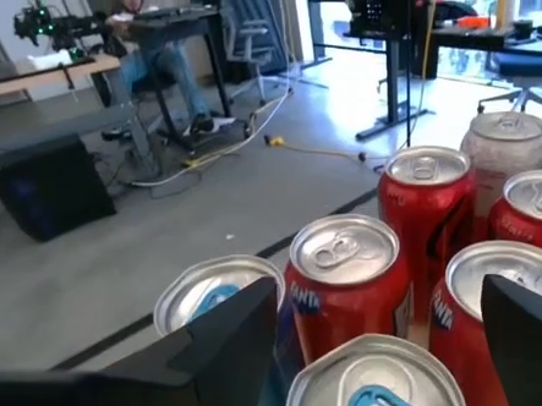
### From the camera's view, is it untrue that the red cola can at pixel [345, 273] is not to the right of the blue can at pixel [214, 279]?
yes

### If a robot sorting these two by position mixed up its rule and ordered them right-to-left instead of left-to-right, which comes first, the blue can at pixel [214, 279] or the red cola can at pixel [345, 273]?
the red cola can

